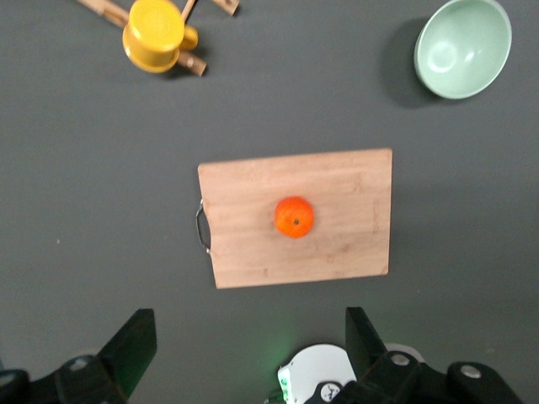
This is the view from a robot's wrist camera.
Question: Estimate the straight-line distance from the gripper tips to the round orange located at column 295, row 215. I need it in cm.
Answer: The gap between the jaw tips and the round orange located at column 295, row 215 is about 36.1 cm.

